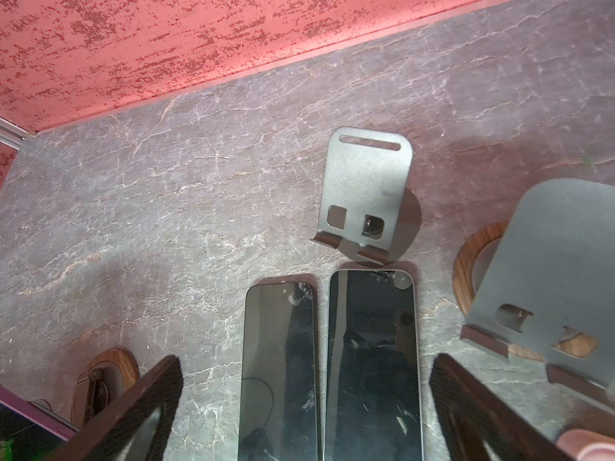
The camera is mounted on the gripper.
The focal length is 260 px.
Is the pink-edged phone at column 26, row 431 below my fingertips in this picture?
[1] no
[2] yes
[2]
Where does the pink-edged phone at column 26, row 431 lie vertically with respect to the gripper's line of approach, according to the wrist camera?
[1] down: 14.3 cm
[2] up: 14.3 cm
[1]
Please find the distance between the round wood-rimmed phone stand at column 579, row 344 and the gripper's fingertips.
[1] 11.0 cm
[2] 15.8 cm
[2]
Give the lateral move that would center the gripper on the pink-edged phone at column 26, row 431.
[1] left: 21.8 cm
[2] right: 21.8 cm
[1]
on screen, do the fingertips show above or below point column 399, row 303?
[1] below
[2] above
[1]
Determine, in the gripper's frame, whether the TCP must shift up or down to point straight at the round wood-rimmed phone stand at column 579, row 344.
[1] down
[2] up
[1]
